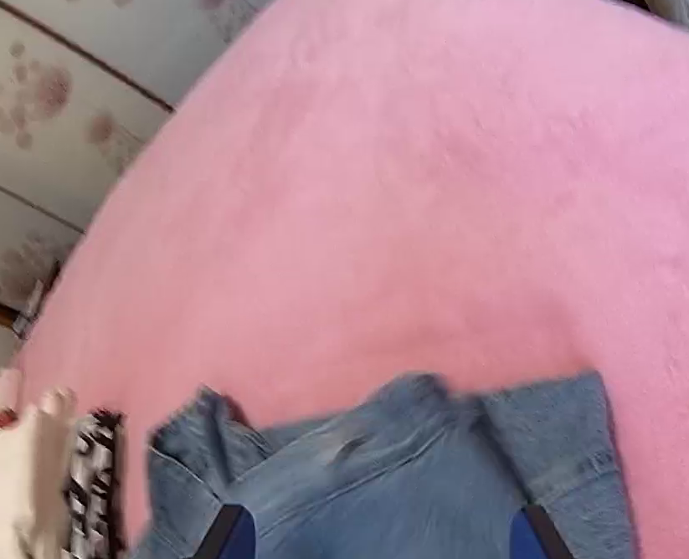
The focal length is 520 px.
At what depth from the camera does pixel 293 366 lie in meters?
0.41

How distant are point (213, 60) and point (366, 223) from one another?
174.4cm

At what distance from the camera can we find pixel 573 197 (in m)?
0.29

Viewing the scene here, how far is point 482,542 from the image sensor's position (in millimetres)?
220

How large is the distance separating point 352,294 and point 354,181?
126mm

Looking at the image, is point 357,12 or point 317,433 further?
point 357,12

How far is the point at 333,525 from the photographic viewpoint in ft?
0.97

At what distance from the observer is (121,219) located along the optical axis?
1178mm

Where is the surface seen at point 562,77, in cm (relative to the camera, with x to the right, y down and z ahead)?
(15.8, -16.1, 34.4)

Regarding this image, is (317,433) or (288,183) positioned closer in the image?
(317,433)

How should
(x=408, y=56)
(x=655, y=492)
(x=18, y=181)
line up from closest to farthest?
(x=655, y=492)
(x=408, y=56)
(x=18, y=181)

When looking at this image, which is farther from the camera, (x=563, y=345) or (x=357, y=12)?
(x=357, y=12)

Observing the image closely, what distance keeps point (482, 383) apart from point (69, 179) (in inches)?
85.53

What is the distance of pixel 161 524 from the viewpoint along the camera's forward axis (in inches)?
17.19

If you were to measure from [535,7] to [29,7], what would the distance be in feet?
6.28

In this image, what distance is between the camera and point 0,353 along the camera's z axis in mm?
2117

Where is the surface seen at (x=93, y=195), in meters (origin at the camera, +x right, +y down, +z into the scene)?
(-1.097, -0.410, 2.051)

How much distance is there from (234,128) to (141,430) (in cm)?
51.6

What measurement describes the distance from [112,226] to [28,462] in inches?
32.15

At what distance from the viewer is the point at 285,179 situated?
0.58 metres

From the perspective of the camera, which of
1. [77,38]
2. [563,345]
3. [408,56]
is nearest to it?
[563,345]

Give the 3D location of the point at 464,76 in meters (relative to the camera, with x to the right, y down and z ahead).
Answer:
(0.102, -0.187, 0.429)

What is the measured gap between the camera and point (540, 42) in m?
0.38
